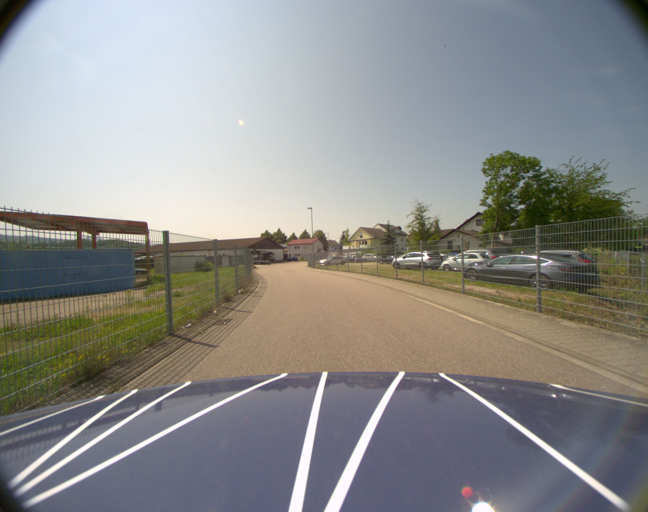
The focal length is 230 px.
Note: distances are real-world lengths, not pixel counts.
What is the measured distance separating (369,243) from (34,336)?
63.2 meters

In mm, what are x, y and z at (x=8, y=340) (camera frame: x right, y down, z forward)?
(-7338, 1907, 5275)

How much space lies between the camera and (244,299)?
898 centimetres

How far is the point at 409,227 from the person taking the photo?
1813 inches

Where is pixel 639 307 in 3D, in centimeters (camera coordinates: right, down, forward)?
(1034, 161, 750)

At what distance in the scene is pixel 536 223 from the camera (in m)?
33.0

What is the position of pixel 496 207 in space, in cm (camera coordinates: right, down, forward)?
(2676, -792, 3561)

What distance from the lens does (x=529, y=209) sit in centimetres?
3245

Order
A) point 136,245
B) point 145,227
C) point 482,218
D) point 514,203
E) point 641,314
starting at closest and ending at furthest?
point 136,245
point 641,314
point 145,227
point 514,203
point 482,218

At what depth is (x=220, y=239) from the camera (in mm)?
66120

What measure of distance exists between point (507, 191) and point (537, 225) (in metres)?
6.36

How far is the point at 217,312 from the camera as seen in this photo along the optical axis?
6507 mm

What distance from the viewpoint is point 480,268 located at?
6824 millimetres

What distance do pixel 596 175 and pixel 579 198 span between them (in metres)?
3.47

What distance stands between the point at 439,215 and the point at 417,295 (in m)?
41.0

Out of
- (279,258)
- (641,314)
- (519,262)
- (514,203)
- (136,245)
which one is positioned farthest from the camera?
(279,258)

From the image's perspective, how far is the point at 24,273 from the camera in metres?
11.9

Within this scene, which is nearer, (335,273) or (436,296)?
(436,296)

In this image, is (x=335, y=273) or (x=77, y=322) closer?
(x=77, y=322)

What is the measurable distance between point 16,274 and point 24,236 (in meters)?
15.8

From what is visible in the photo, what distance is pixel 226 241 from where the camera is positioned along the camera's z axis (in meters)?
62.2

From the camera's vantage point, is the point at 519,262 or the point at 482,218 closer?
the point at 519,262

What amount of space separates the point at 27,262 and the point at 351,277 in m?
18.1
